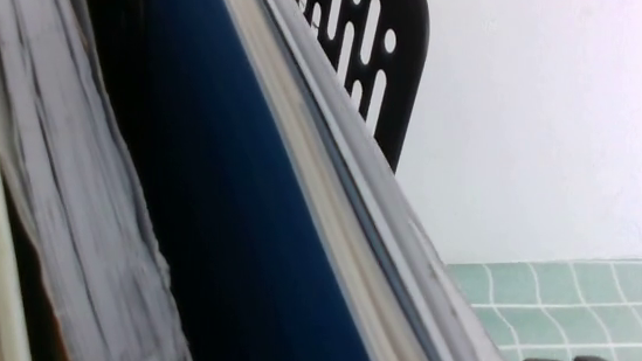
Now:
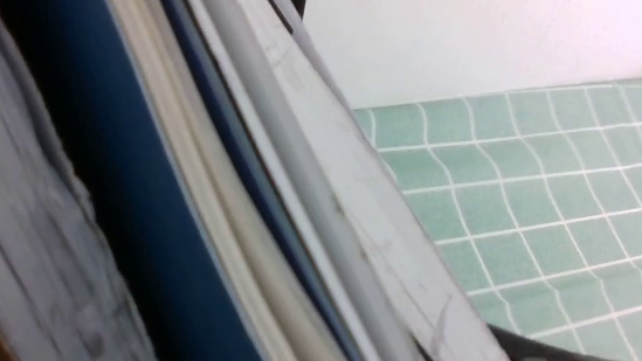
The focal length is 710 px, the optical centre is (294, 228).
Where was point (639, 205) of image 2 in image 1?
out of view
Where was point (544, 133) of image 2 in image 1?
[609, 303]
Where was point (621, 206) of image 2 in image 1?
out of view
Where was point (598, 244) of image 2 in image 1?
out of view
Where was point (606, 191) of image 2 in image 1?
out of view
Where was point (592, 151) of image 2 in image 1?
out of view
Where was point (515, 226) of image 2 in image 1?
out of view
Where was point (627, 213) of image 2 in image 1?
out of view
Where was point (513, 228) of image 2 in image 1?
out of view
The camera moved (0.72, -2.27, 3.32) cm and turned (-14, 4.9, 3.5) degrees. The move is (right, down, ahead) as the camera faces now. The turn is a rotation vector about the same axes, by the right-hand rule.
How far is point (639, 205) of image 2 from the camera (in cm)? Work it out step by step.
Match in image 1: out of view, so can't triangulate
Depth by eye ≈ 56.7 cm
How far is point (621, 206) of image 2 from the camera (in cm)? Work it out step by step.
Match in image 1: out of view, so can't triangulate
Depth by eye ≈ 55.8 cm
